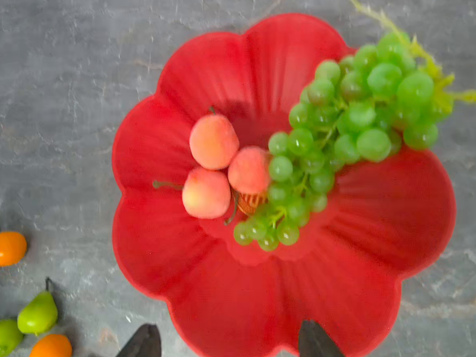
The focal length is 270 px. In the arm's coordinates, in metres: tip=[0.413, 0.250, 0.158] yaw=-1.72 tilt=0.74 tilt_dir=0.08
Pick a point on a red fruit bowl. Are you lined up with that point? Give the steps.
Red fruit bowl: pixel (372, 234)
Spot straight below the gripper: (262, 291)
Gap right in the image ≈ 0.086 m
Gap up in the image ≈ 0.042 m
Image right, in the arm's axes = (cos(yaw), sin(yaw)) = (cos(-1.72), sin(-1.72)) = (-0.149, -0.989)
Image up, in the arm's axes = (-sin(yaw), cos(yaw)) = (0.989, -0.149)
Move = gap right · image right + gap up · image up = 0.086 · (-0.149, -0.989) + 0.042 · (0.989, -0.149) = (0.029, -0.091) m
New position = tip + move = (0.413, 0.250) + (0.029, -0.091) = (0.442, 0.159) m
Length of the move = √(0.029² + (-0.091)²) = 0.096 m
Lined up (within 0.02 m)? 0.096 ≥ 0.02, so no
